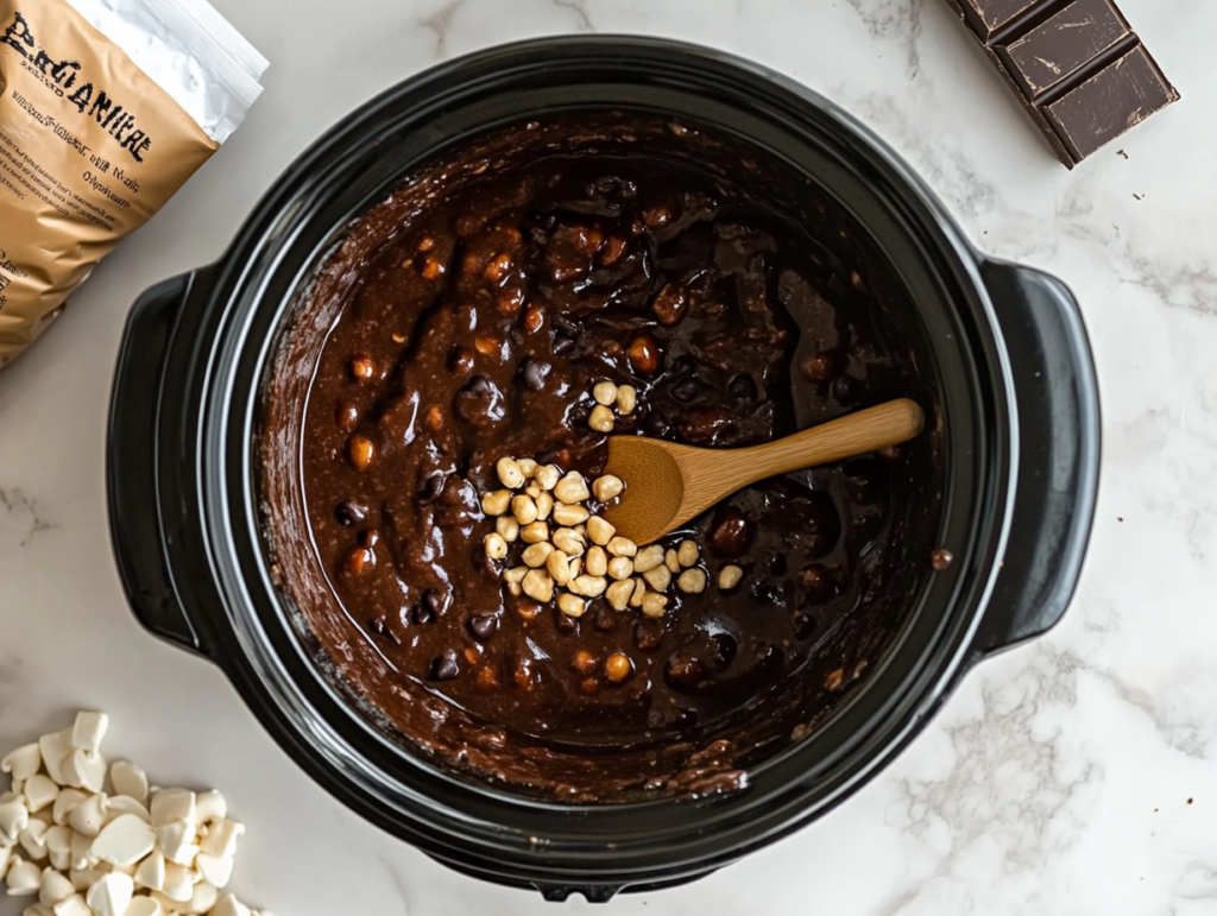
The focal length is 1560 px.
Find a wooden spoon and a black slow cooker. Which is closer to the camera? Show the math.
Wooden spoon: pixel (730, 471), depth ~ 58.4 cm
Black slow cooker: pixel (969, 395), depth ~ 52.3 cm
Depths: 52.3 < 58.4
Closer to the camera: black slow cooker
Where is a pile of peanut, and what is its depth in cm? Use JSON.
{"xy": [577, 543], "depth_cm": 61.1}
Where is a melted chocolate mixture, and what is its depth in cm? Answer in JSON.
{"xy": [523, 385], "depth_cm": 60.2}
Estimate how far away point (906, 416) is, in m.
0.555
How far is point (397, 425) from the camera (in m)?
0.601
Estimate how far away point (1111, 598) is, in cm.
61.7
